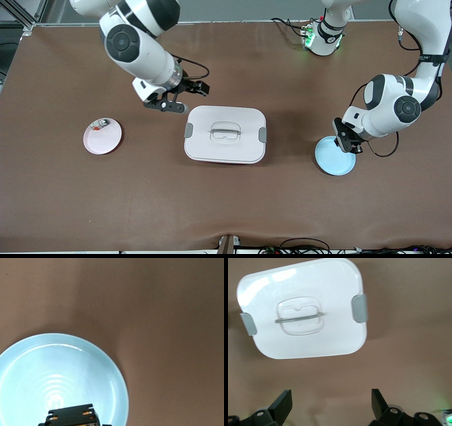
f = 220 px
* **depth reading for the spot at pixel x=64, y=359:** 27.4 cm
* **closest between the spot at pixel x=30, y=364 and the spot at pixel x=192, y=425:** The spot at pixel x=30, y=364
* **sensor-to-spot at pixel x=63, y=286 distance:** 27.9 cm
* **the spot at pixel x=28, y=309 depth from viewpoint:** 27.3 cm
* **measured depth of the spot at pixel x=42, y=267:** 27.4 cm
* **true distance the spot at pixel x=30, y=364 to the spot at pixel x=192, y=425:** 23.6 cm
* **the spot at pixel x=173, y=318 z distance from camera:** 30.0 cm
